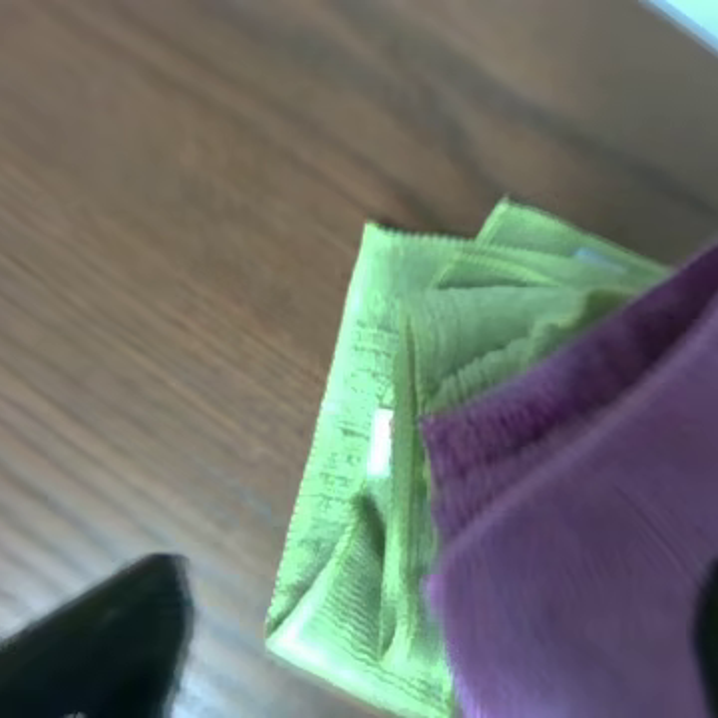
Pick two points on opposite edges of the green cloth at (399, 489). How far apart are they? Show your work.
Physical size: about 16.9 cm
Opposite edges: (312, 670), (534, 210)
Apparent size = sqrt((534 - 312)^2 + (670 - 210)^2) = 511 px
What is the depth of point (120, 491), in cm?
21.2
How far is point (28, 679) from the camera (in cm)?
6.1
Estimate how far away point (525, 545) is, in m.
0.160
